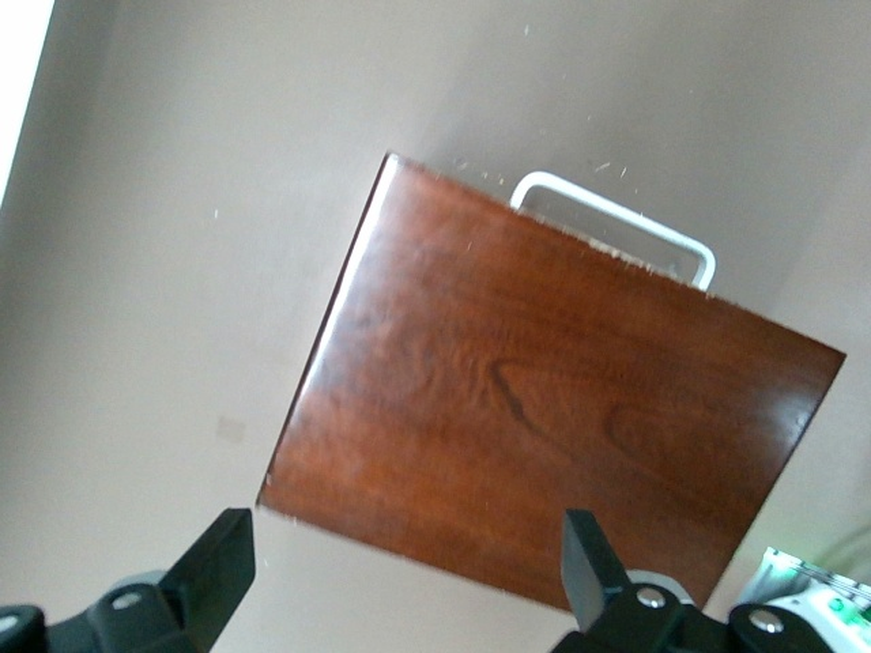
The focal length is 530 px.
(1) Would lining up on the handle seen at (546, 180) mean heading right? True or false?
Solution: True.
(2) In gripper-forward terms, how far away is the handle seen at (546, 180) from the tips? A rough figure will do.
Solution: About 15 inches along the axis.
